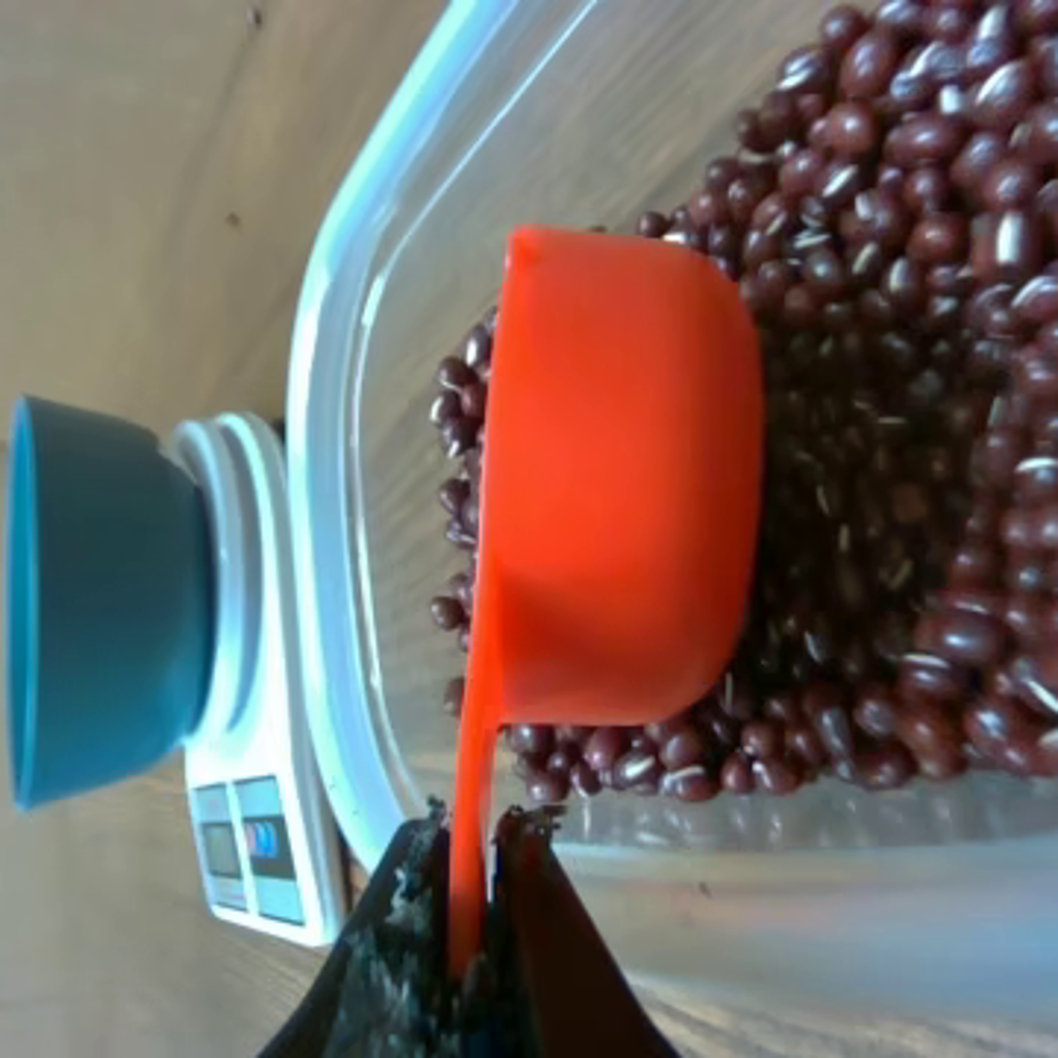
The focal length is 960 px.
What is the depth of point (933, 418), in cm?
11.9
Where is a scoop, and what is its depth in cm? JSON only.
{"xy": [624, 424], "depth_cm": 9.7}
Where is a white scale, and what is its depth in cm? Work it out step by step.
Location: (271, 865)
Opposite edges: (206, 421), (279, 936)
Size in pixels = √((279 − 206)² + (936 − 421)²) = 520 px
True size ≈ 20.6 cm
Distance = focal length × true size / size in pixels = 960 × 20.6 / 520 = 38.0 cm
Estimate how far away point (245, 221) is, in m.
0.492
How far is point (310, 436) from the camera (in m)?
0.173
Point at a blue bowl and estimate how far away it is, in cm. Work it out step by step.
Location: (107, 524)
Opposite edges: (110, 418), (110, 783)
Size in pixels = 783 − 418 = 365 px
True size ≈ 13.8 cm
Distance = focal length × true size / size in pixels = 960 × 13.8 / 365 = 36.3 cm
